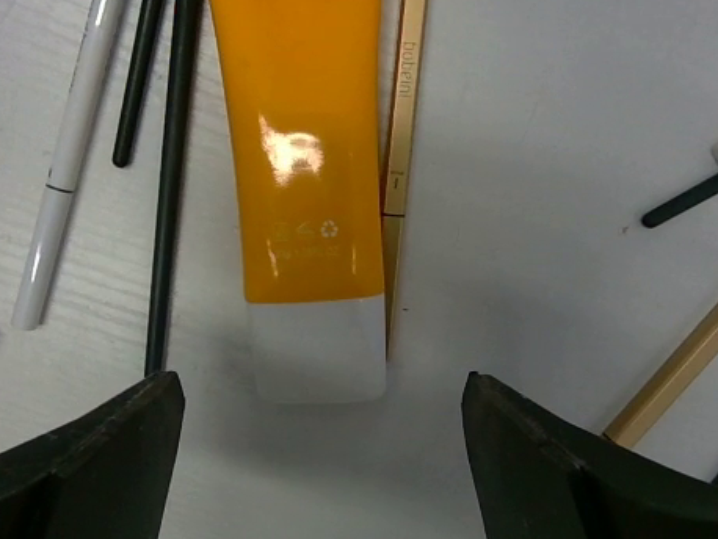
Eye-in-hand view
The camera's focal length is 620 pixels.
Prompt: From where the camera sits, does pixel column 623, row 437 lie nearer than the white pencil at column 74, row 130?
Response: Nope.

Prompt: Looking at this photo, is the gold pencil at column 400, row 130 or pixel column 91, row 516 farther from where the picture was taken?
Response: That's the gold pencil at column 400, row 130.

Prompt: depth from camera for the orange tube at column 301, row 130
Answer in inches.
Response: Roughly 5.7 inches from the viewpoint.

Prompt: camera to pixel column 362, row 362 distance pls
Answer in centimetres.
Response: Looks like 15.5 centimetres.

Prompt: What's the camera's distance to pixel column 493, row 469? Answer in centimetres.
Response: Somewhere near 12.3 centimetres.

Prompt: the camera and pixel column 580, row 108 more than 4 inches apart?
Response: Yep.

